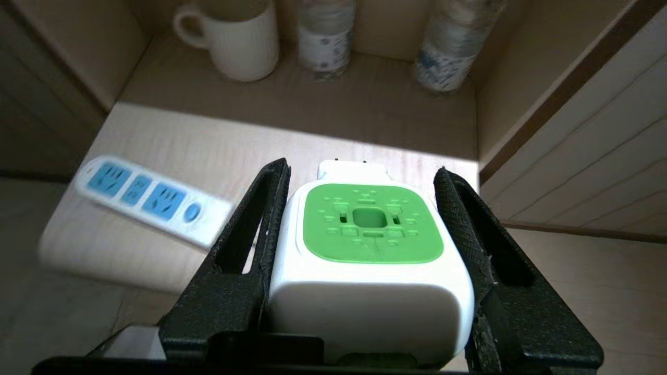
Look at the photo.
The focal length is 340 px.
Please tell me the depth of the power strip @ (149, 198) as seen from the camera.
Roughly 33.4 cm

Please tell me the depth of the spot at (451, 346) as seen from the camera.
Roughly 7.0 cm

Please tell me the depth of the spot at (121, 69) as seen from the camera.
Roughly 41.6 cm

